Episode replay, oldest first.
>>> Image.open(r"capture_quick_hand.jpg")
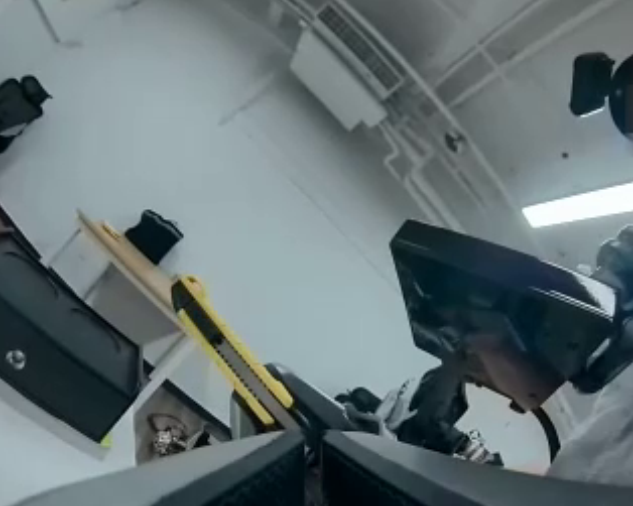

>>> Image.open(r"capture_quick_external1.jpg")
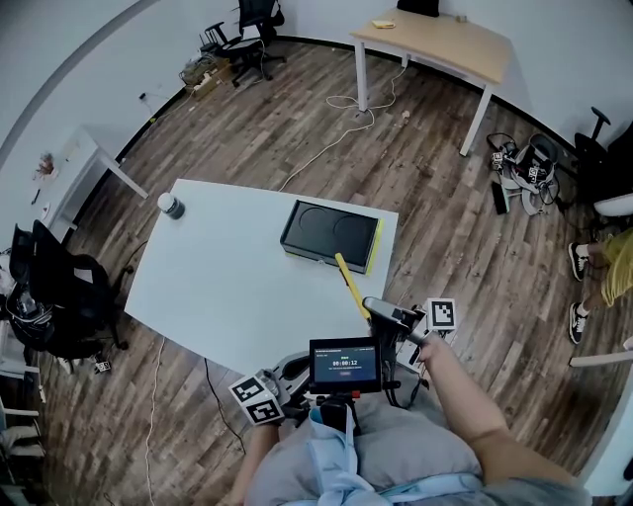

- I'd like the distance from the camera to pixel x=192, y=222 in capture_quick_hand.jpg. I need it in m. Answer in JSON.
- {"answer_m": 2.48}
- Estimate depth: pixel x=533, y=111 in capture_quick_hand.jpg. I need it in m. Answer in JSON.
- {"answer_m": 2.13}
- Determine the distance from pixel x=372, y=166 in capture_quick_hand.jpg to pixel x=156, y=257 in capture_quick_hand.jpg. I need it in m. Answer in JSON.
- {"answer_m": 2.20}
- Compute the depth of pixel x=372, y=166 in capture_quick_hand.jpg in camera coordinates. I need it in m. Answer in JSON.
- {"answer_m": 3.07}
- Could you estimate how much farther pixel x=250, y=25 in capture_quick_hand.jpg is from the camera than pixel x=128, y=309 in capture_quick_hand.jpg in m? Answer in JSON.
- {"answer_m": 0.52}
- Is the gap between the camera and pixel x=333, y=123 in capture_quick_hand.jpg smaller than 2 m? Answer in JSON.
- {"answer": false}
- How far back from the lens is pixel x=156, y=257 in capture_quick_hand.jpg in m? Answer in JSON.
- {"answer_m": 2.19}
